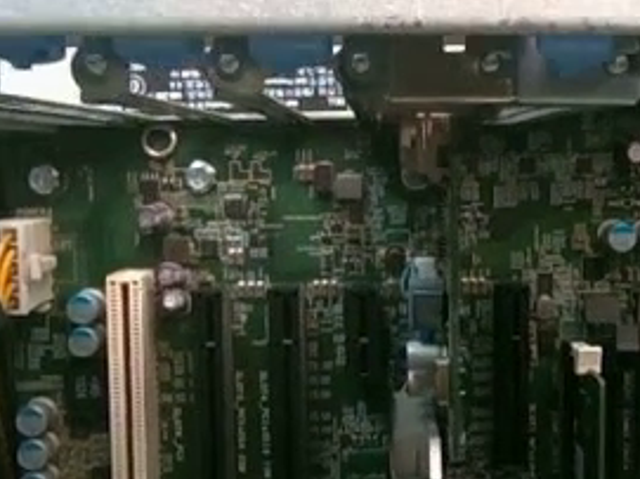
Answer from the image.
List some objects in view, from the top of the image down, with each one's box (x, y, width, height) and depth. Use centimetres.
- black RAM slot: [491, 283, 40, 187], 25.5 cm
- black RAM slot: [342, 286, 50, 127], 25.4 cm
- blue capacitor: [64, 288, 42, 38], 24.6 cm
- blue capacitor: [66, 326, 38, 33], 24.6 cm
- blue capacitor: [14, 396, 45, 41], 24.6 cm
- blue capacitor: [17, 432, 42, 40], 24.5 cm

